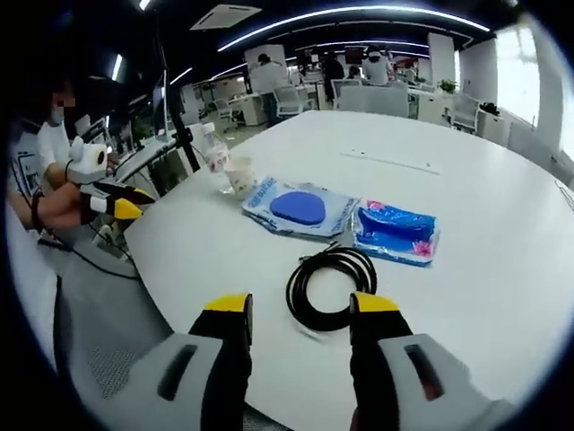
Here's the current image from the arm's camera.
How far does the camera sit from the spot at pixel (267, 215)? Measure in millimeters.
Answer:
approximately 349mm
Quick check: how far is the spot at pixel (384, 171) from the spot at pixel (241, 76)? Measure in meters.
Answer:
approximately 5.525m
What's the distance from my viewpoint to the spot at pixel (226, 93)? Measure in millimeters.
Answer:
approximately 4387mm
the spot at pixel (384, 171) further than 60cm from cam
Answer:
no
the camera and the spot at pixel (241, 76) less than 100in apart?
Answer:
no
